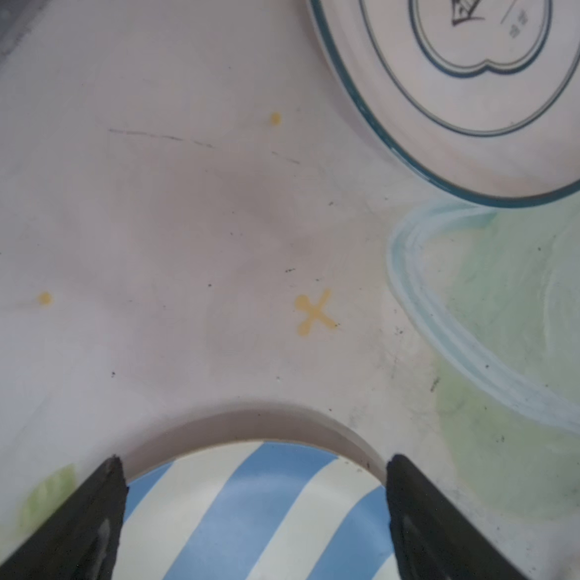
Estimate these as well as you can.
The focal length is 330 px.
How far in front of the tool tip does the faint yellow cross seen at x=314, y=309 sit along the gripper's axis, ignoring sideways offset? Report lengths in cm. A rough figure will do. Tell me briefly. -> 7 cm along the approach axis.
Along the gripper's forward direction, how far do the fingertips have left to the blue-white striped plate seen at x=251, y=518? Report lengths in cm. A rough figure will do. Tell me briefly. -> Still 3 cm.
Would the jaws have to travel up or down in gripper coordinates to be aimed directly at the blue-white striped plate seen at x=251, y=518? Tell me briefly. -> You'd move down.
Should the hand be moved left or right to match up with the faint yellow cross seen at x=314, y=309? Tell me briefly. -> The faint yellow cross seen at x=314, y=309? right.
